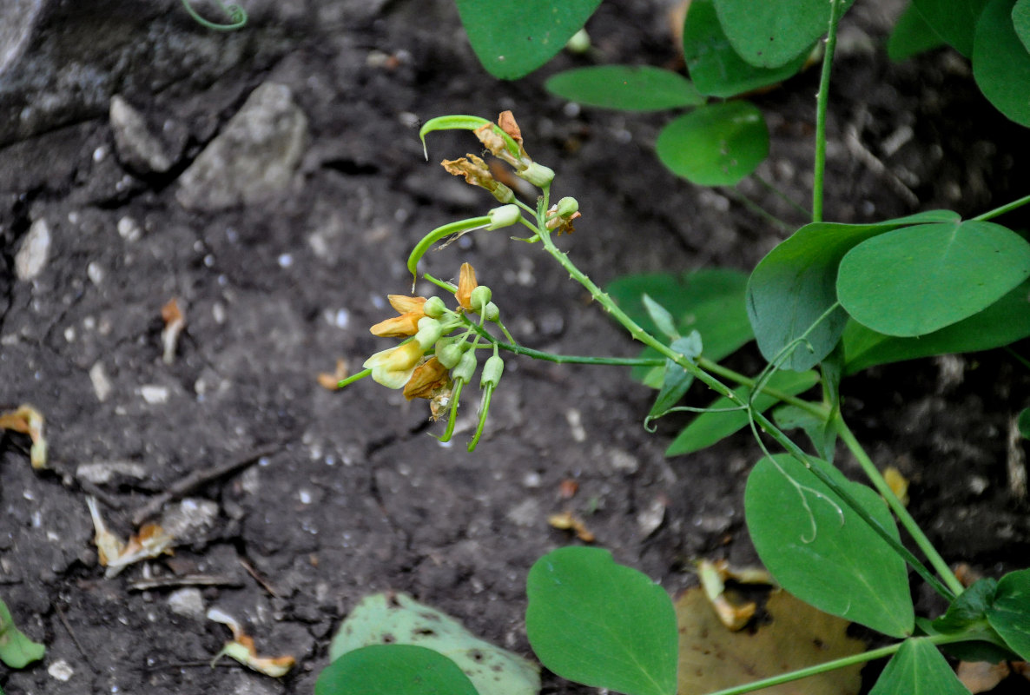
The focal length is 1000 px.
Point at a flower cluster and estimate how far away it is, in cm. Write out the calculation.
Pixel: (438, 348)
Opposite edges: (442, 439), (463, 264)
Size in the image = √((463 − 442)² + (439 − 264)²) = 176 px
Physical size ≈ 3.8 cm
Distance from the camera = focal length × physical size ÷ size in the image = 1000 × 3.8 ÷ 176 = 21.6 cm
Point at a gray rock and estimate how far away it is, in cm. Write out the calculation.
Pixel: (248, 154)
Opposite edges: (191, 209), (297, 106)
Size in the image = √((297 − 191)² + (209 − 106)²) = 148 px
Physical size ≈ 4.8 cm
Distance from the camera = focal length × physical size ÷ size in the image = 1000 × 4.8 ÷ 148 = 32.4 cm
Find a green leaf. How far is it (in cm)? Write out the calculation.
Pixel: (810, 287)
Opposite edges: (759, 348), (930, 210)
Size in the image = √((930 − 759)² + (348 − 210)²) = 220 px
Physical size ≈ 5.4 cm
Distance from the camera = focal length × physical size ÷ size in the image = 1000 × 5.4 ÷ 220 = 24.5 cm
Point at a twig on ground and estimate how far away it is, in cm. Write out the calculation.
Pixel: (200, 481)
Opposite edges: (132, 515), (277, 444)
Size in the image = √((277 − 132)² + (515 − 444)²) = 161 px
Physical size ≈ 4.8 cm
Distance from the camera = focal length × physical size ÷ size in the image = 1000 × 4.8 ÷ 161 = 29.8 cm
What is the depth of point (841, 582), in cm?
24.9
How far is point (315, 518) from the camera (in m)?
0.300
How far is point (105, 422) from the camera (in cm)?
30.3
